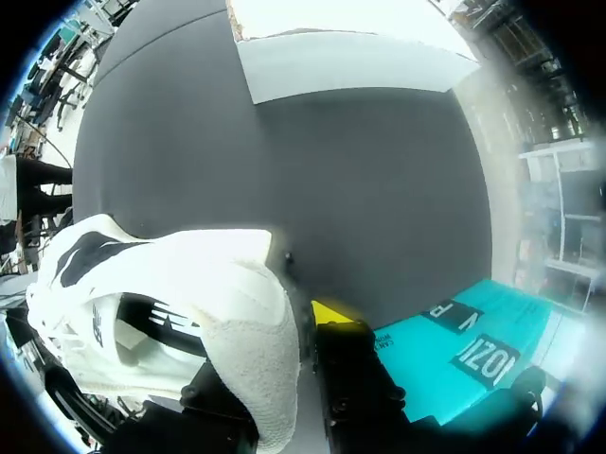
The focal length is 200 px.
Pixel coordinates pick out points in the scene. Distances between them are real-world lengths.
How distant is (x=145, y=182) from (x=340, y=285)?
0.863ft

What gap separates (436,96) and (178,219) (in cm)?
38.7

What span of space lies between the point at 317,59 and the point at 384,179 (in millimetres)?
158

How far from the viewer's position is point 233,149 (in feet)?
0.632

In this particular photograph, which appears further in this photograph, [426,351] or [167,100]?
[167,100]

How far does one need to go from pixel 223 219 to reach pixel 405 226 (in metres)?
0.199

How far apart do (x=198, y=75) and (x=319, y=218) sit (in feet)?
0.815

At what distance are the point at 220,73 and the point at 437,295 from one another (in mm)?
411

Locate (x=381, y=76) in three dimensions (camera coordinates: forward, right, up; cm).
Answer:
(16.7, 9.8, 17.7)

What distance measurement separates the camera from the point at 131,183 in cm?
19.0

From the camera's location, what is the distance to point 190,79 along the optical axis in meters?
0.183

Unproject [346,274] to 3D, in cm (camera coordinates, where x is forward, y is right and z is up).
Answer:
(20.5, 5.3, -5.0)

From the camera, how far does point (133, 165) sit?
18.9cm

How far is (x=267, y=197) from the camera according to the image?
0.197 m

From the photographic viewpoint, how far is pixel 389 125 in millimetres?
195

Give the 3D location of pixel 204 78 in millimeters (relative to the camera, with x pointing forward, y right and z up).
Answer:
(184, -119, 195)

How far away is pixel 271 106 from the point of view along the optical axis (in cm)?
19.0

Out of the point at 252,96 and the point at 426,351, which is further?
the point at 252,96

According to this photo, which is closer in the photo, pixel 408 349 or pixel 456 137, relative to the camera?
pixel 408 349

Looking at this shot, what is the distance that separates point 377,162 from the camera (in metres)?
0.198

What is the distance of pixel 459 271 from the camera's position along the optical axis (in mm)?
211
